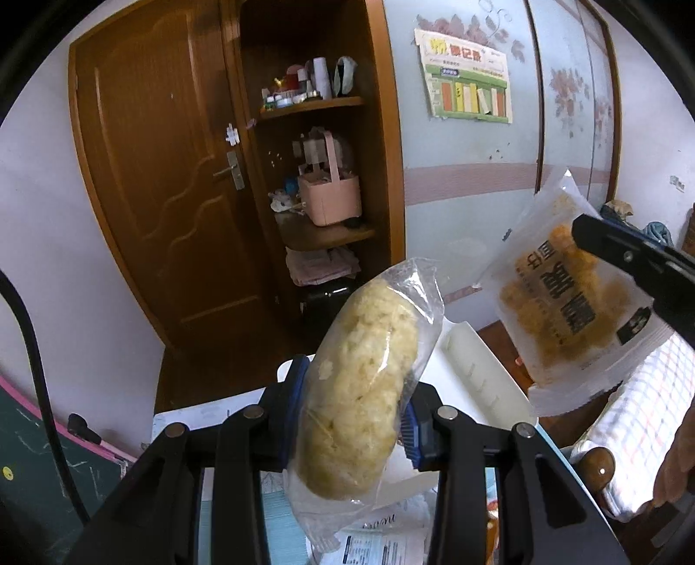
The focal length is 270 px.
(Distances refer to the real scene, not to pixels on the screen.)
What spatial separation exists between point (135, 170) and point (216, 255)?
2.081ft

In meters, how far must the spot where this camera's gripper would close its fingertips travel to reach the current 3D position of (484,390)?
0.340

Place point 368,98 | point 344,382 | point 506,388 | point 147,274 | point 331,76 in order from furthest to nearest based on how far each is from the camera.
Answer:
1. point 147,274
2. point 331,76
3. point 368,98
4. point 506,388
5. point 344,382

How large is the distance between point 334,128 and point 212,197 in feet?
2.195

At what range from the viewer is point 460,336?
0.421m

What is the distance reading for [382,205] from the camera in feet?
2.446

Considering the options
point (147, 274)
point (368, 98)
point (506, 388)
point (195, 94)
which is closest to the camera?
point (506, 388)

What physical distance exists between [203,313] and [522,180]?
1744 mm

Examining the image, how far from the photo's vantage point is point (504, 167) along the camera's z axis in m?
0.791

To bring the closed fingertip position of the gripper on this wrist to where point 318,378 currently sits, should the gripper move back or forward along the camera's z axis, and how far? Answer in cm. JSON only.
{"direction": "back", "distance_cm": 4.5}

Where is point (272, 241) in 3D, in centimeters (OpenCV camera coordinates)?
(-36.9, -26.6, 130.1)

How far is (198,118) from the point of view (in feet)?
2.824

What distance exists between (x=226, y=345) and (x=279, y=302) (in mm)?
418

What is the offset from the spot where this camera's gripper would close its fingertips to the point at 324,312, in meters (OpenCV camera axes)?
(-0.090, 0.044, 1.030)

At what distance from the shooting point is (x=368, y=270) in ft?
3.456

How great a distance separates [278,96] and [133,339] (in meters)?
1.332

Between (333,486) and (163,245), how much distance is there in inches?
56.34

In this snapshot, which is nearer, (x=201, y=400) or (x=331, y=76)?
(x=331, y=76)

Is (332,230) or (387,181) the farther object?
(332,230)

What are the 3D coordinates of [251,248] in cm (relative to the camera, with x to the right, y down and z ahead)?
(-48.6, -23.8, 130.6)

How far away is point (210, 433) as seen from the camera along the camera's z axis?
0.221 feet

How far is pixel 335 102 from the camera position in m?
0.563

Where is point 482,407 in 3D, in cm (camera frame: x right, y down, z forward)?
(21.9, 18.0, 36.0)

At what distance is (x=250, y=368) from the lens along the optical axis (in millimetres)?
1314

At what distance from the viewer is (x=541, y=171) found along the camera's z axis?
858 millimetres

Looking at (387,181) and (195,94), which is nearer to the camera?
(387,181)

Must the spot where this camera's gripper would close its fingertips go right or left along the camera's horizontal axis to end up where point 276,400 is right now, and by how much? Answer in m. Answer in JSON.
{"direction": "left", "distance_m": 0.023}
